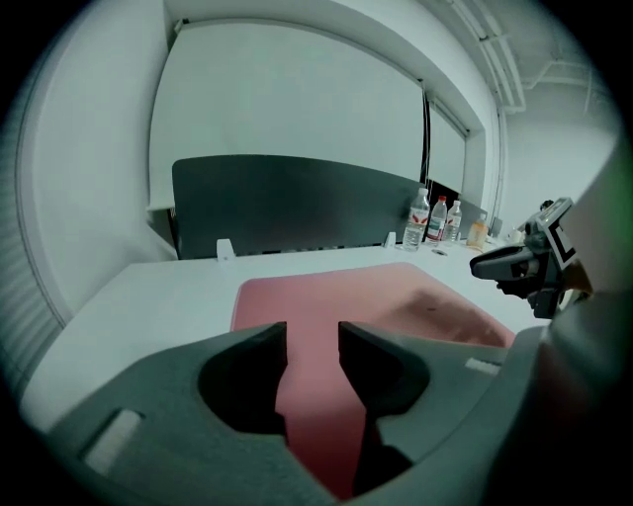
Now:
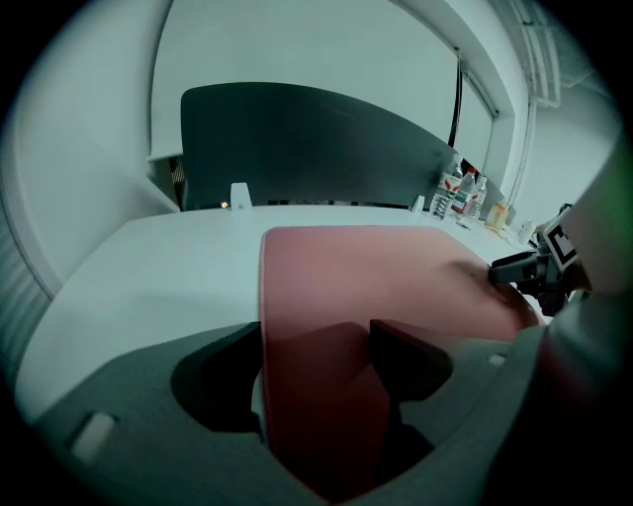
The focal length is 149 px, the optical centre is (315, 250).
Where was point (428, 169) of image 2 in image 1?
[397, 206]
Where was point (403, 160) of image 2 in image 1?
[369, 204]
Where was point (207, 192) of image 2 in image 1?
[197, 244]
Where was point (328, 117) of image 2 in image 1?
[296, 177]
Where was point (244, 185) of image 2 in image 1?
[228, 241]
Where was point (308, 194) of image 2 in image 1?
[284, 243]
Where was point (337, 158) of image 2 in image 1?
[307, 211]
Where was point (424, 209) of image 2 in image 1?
[397, 242]
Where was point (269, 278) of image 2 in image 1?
[242, 324]
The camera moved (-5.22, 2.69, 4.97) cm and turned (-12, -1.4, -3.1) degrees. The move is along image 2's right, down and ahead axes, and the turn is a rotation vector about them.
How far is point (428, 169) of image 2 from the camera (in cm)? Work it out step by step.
In image 1: (397, 206)
Lens distortion: too large to triangulate
Estimated depth ≈ 36.9 cm
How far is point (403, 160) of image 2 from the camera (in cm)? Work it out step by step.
In image 1: (369, 204)
Lens distortion: too large to triangulate
Estimated depth ≈ 33.5 cm
